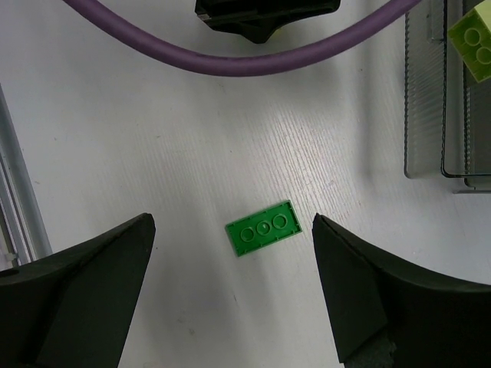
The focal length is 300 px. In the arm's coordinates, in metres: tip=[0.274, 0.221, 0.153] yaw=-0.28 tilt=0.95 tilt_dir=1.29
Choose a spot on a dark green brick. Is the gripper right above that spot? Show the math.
Dark green brick: pixel (263, 227)
Going straight down, the gripper lands at: (238, 214)
Gap right in the image ≈ 0.023 m
Gap up in the image ≈ -0.012 m
Image right, in the arm's axes = (cos(yaw), sin(yaw)) = (cos(-0.28), sin(-0.28)) = (0.961, -0.276)
Image up, in the arm's axes = (-sin(yaw), cos(yaw)) = (0.276, 0.961)
Move = gap right × image right + gap up × image up = 0.023 × (0.961, -0.276) + (-0.012) × (0.276, 0.961) = (0.019, -0.018) m
New position = tip + move = (0.274, 0.221) + (0.019, -0.018) = (0.293, 0.203) m
Distance to move = √(0.019² + (-0.018)²) = 0.026 m
Lined up (within 0.02 m)? 0.026 ≥ 0.02, so no
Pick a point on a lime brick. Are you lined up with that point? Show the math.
Lime brick: pixel (476, 45)
Going straight down, the gripper lands at: (238, 214)
Gap right in the image ≈ 0.169 m
Gap up in the image ≈ 0.124 m
Image right, in the arm's axes = (cos(yaw), sin(yaw)) = (cos(-0.28), sin(-0.28)) = (0.961, -0.276)
Image up, in the arm's axes = (-sin(yaw), cos(yaw)) = (0.276, 0.961)
Move = gap right × image right + gap up × image up = 0.169 × (0.961, -0.276) + 0.124 × (0.276, 0.961) = (0.197, 0.073) m
New position = tip + move = (0.274, 0.221) + (0.197, 0.073) = (0.471, 0.294) m
Distance to move = √(0.197² + 0.073²) = 0.210 m
Lined up (within 0.02 m)? 0.210 ≥ 0.02, so no
